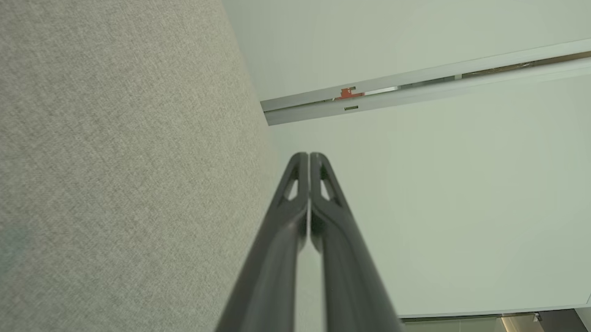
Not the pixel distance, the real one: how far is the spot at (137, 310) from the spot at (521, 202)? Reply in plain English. The segment joining the spot at (137, 310) and the spot at (521, 202) has a length of 101.9 cm.
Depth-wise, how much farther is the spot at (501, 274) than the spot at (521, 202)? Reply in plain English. The extra depth of the spot at (501, 274) over the spot at (521, 202) is 18.5 cm.
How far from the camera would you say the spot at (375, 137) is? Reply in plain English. The distance between the lens and the spot at (375, 137) is 79.8 cm.
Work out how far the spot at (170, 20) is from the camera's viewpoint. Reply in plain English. The range from the camera to the spot at (170, 20) is 24.4 cm.
